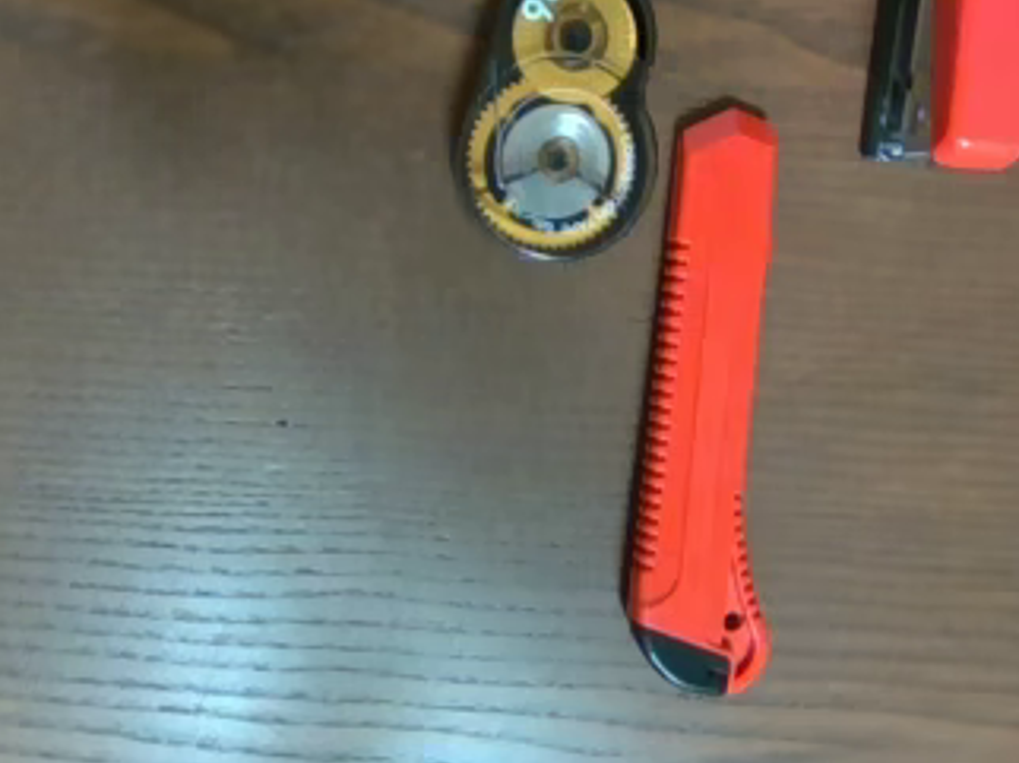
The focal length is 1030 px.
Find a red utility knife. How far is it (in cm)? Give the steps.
Pixel: (694, 609)
Edge pixels: (696, 691), (707, 118)
Size in the image = √((707 - 696)² + (691 - 118)²) = 573 px
Physical size ≈ 14.5 cm
Depth = focal length · physical size / size in the image = 1030 · 14.5 / 573 = 26.1 cm
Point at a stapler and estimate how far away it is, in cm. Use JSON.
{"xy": [963, 20], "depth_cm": 21.7}
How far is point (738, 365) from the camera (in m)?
0.257
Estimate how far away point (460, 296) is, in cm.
25.8
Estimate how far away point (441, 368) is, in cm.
26.1
